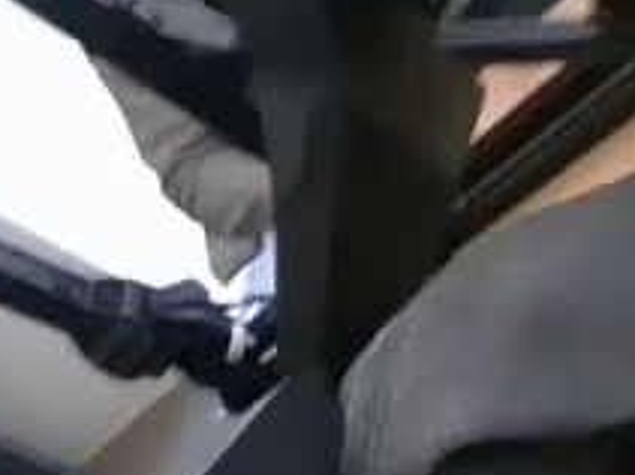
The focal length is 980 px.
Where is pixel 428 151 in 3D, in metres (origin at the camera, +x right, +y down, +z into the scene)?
(0.019, -0.015, 0.168)

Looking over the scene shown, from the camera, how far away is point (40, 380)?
3.46m

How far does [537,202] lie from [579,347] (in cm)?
58.6

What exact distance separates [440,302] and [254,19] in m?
0.06

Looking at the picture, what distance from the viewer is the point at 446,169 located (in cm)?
17.4

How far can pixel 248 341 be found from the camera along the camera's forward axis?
852 mm

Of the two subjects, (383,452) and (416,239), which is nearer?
(383,452)

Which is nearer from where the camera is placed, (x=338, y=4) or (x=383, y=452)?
(x=383, y=452)

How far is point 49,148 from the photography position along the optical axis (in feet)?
9.35

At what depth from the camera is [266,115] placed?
0.15 m

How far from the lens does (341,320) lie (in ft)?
0.48

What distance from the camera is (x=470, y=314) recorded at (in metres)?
0.10

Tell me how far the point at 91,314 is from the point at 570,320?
769mm

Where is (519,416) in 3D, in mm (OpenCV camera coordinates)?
(20, 17, 96)

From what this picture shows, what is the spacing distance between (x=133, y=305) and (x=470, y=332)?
76.8 centimetres

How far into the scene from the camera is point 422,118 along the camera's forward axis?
6.57 inches

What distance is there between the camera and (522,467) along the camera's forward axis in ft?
0.27

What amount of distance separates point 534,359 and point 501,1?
0.58 m

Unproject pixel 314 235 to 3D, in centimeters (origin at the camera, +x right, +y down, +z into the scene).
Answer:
(-0.1, 0.0, 14.5)

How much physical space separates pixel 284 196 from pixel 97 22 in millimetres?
500
